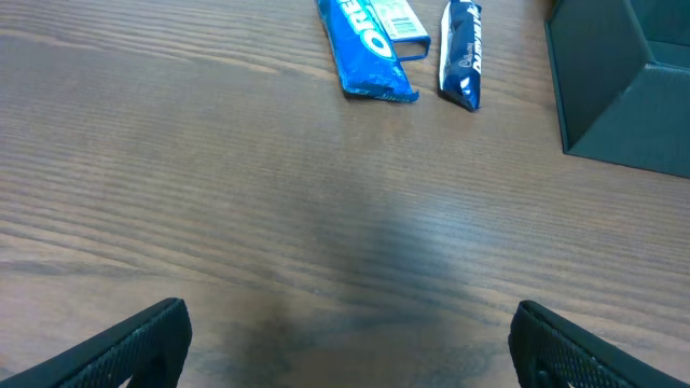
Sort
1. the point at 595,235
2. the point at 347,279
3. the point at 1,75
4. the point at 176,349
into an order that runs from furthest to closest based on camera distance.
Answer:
the point at 1,75 → the point at 595,235 → the point at 347,279 → the point at 176,349

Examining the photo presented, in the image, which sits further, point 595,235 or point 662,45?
point 662,45

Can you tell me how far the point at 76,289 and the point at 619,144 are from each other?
35.1cm

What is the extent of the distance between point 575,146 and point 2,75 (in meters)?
0.446

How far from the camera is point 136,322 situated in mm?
76

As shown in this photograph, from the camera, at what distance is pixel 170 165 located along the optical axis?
0.781 ft

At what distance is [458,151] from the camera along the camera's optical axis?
0.255 m

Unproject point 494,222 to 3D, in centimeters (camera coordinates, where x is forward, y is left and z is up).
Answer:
(22.4, -9.4, -1.8)

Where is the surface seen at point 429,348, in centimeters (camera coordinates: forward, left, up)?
(18.2, -4.3, -8.0)

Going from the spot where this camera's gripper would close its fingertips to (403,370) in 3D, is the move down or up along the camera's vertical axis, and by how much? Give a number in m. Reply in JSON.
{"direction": "down", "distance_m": 0.055}

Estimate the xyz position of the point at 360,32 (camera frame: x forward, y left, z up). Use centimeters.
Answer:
(26.6, -1.0, 12.3)

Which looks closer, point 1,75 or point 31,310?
point 31,310

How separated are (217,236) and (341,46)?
0.168 m

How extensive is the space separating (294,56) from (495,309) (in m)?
0.252

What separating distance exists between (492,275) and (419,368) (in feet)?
0.227

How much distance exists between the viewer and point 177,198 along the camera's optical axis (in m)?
0.224

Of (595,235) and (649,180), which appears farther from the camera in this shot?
(649,180)

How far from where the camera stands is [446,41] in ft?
0.997

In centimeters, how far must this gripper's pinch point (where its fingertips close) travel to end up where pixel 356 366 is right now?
9.7

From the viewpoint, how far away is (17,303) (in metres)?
0.185

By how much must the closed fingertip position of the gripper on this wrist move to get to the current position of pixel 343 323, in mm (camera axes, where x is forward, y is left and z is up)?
(92, 1, -35)

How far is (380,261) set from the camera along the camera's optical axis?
207 mm

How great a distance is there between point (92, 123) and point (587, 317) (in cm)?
35.0

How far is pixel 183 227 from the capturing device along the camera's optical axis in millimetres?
213

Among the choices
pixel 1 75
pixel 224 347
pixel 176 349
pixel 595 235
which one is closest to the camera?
pixel 176 349

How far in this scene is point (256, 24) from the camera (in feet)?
1.087

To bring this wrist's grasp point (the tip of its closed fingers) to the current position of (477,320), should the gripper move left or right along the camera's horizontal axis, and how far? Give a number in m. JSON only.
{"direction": "right", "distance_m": 0.072}
